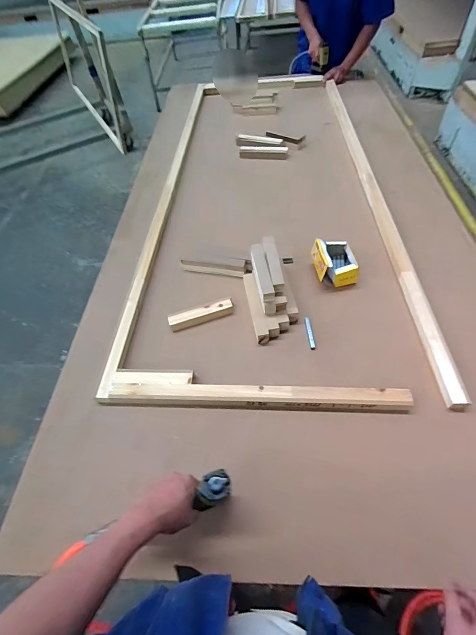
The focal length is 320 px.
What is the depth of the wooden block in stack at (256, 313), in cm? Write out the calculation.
Edge pixels: (248, 273), (264, 343)
True size ≈ 20.7 cm
Apparent size = √((264 − 248)² + (343 − 273)²) = 72 px
Distance from the camera = focal length × true size ÷ apparent size = 320 × 20.7 ÷ 72 = 92.0 cm
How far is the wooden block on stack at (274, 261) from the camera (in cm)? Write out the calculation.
Edge pixels: (267, 236), (281, 291)
True size ≈ 15.8 cm
Apparent size = √((281 − 267)² + (291 − 236)²) = 57 px
Distance from the camera = focal length × true size ÷ apparent size = 320 × 15.8 ÷ 57 = 88.7 cm
